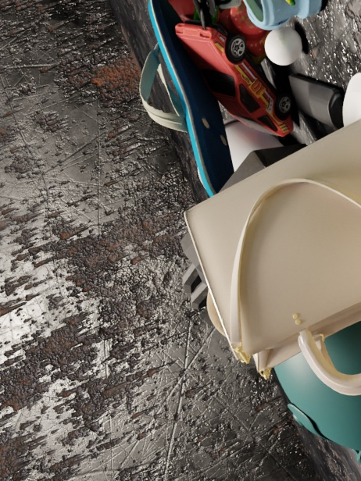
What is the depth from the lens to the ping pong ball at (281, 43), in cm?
76.7
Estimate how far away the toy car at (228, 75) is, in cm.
88.0
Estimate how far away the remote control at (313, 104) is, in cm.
78.2
